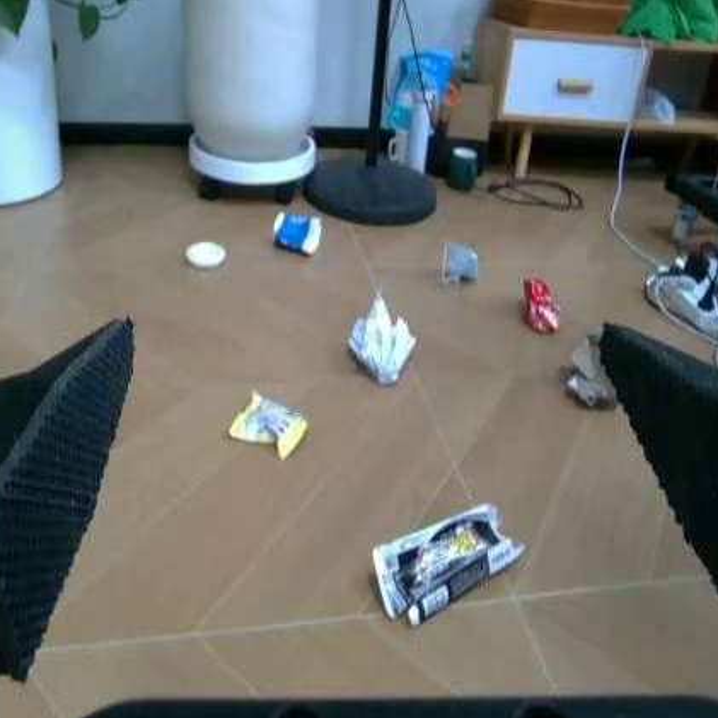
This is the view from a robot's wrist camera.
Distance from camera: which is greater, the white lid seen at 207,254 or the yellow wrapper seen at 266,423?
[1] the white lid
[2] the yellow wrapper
1
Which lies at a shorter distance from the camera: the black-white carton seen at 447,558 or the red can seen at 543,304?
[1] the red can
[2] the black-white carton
2
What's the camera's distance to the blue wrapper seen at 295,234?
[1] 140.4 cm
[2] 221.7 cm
1
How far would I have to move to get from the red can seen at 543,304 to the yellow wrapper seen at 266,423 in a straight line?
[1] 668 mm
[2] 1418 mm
1
